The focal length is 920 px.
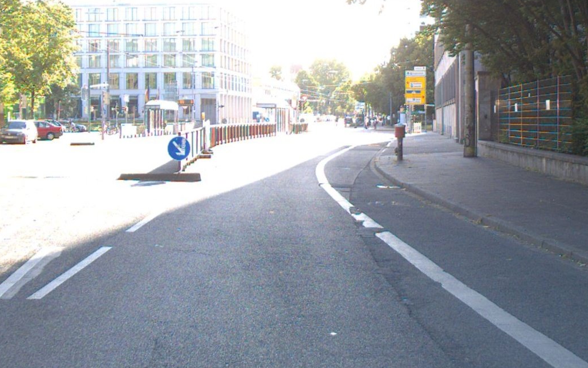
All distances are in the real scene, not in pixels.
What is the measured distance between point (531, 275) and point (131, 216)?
6858 millimetres

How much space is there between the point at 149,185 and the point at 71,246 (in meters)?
9.78

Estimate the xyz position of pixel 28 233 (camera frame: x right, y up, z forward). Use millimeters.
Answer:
(-3506, -620, 12214)

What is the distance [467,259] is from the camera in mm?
10776

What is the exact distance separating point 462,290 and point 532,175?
14.6 m

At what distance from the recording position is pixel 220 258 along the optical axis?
10494 mm

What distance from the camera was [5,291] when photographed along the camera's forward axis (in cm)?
821

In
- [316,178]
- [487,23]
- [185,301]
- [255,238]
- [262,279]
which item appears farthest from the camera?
[487,23]

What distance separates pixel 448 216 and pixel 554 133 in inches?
408

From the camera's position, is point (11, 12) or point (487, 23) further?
point (11, 12)

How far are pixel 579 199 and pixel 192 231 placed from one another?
7.57 m

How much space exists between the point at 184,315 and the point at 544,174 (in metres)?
16.9

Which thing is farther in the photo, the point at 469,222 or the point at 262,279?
the point at 469,222

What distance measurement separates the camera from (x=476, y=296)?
8.45 meters

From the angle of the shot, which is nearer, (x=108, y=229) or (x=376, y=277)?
(x=376, y=277)

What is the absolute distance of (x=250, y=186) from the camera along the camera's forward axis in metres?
21.4

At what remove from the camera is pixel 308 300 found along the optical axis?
26.7 ft

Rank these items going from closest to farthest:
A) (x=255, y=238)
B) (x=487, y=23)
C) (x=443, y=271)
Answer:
(x=443, y=271)
(x=255, y=238)
(x=487, y=23)

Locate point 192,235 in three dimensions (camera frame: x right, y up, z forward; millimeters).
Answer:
(-1349, -650, 12327)

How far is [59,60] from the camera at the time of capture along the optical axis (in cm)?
7246

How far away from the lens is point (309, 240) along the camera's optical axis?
12.2 metres

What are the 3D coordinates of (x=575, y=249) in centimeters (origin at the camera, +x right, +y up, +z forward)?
(336, -74, 1110)

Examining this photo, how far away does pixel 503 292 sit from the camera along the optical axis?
28.7 ft
